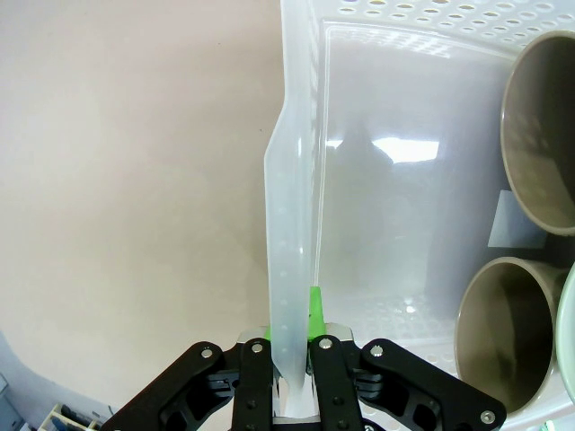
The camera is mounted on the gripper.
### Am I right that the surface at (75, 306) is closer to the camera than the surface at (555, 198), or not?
no

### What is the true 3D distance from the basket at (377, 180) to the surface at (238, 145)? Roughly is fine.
about 8 cm

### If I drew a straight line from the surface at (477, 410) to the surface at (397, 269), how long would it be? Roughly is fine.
about 14 cm

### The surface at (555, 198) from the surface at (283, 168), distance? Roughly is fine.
about 16 cm

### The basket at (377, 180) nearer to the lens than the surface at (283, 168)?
no

